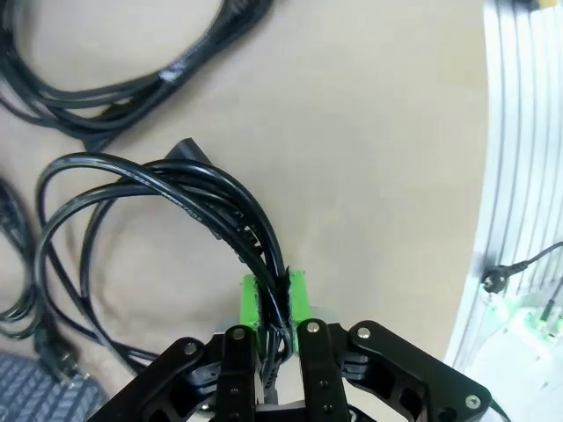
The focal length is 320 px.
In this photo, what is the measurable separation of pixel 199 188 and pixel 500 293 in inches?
17.21

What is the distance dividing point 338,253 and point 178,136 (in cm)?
11.6

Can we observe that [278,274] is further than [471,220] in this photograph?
No

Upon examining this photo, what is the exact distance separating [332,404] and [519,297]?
18.60 inches

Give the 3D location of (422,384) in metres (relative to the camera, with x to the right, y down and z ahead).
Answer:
(0.041, 0.050, 0.078)

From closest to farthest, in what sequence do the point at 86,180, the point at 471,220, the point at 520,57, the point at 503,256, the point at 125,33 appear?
the point at 125,33, the point at 86,180, the point at 471,220, the point at 520,57, the point at 503,256

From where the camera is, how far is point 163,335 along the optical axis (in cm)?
20.9

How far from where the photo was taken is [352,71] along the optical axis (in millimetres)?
157

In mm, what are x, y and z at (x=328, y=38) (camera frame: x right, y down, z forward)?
(24, -94, 150)

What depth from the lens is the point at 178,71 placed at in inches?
5.30

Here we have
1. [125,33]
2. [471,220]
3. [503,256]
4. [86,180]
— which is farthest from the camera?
[503,256]

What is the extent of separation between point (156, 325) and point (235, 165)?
0.128 metres

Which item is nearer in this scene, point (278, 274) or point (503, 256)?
point (278, 274)

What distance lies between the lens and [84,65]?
0.146 m

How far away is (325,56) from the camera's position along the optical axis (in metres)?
0.154

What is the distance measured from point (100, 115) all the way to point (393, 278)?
0.202 meters

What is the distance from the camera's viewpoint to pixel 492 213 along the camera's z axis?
34.4 centimetres

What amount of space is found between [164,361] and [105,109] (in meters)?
0.140

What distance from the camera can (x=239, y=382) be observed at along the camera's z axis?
8.1 cm

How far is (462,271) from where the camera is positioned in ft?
0.664

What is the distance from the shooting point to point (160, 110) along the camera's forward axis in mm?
159

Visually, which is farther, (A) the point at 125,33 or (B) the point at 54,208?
(B) the point at 54,208

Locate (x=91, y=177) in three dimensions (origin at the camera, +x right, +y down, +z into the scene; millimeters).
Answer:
(-115, -23, 169)
